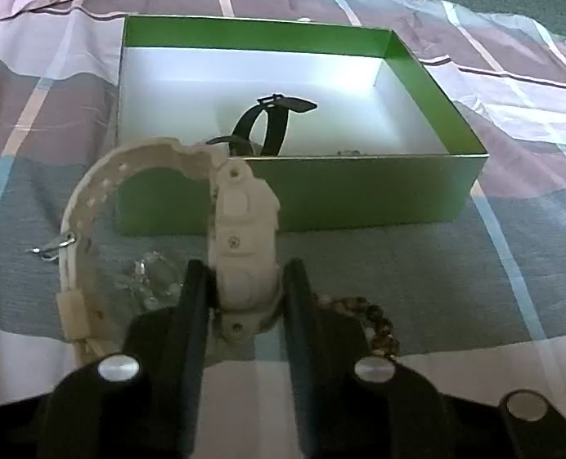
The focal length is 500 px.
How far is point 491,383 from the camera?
311mm

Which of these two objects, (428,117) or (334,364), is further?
(428,117)

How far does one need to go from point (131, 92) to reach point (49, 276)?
0.199 meters

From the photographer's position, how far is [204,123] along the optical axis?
435 mm

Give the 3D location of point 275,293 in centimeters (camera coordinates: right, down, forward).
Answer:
(-0.2, 1.5, 11.9)

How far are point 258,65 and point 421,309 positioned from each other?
28.4 cm

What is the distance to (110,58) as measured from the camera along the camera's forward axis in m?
0.479

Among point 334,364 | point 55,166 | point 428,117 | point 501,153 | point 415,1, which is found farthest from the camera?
point 415,1

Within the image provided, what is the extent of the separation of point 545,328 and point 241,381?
0.235 metres

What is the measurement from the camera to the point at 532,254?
40.2 centimetres

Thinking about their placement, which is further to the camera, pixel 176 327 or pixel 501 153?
pixel 501 153

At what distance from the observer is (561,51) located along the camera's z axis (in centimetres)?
74.9

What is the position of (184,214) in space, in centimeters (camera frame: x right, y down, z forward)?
(-6.6, -1.0, 33.2)

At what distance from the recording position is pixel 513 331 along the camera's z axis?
0.343 m

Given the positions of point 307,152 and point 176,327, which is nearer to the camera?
point 176,327

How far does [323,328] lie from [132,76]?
1.308ft

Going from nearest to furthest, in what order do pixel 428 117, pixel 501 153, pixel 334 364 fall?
1. pixel 334 364
2. pixel 428 117
3. pixel 501 153

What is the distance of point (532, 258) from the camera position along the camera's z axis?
39.9cm

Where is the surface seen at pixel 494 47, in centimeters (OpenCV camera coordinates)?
(33.5, -26.9, 69.7)

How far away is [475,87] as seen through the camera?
58.9 cm

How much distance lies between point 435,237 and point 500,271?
0.063 m

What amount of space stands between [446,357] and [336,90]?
306mm

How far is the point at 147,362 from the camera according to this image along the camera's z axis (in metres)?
0.081
